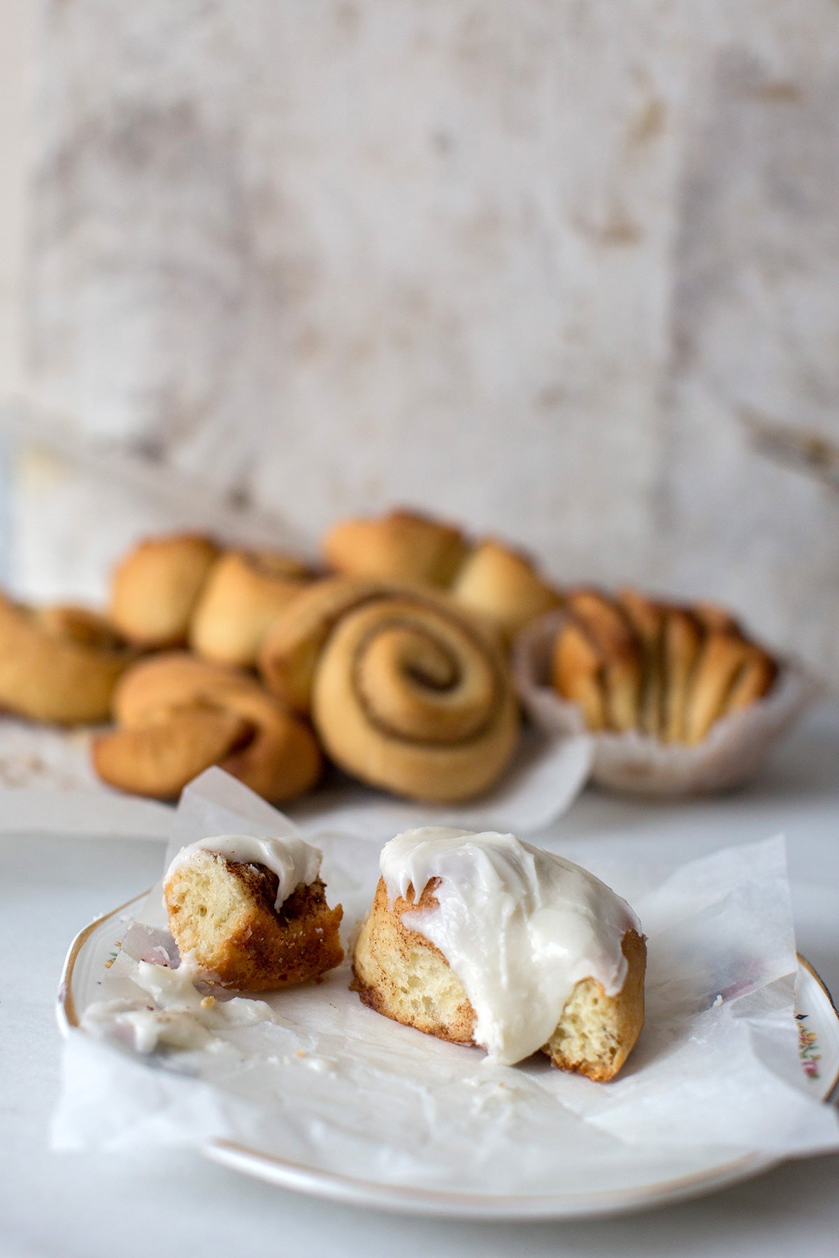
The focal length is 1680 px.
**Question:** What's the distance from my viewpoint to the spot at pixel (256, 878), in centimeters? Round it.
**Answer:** 38cm from the camera.

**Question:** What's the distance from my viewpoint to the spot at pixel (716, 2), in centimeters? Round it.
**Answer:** 74cm from the camera.

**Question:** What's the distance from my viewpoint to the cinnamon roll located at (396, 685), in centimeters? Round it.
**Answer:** 52cm from the camera.

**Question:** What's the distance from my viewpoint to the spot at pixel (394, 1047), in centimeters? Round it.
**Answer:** 36cm from the camera.

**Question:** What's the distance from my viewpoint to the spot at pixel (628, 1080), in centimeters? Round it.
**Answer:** 35cm from the camera.

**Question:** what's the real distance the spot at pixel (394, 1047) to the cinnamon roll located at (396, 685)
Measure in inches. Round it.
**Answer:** The distance is about 7in.

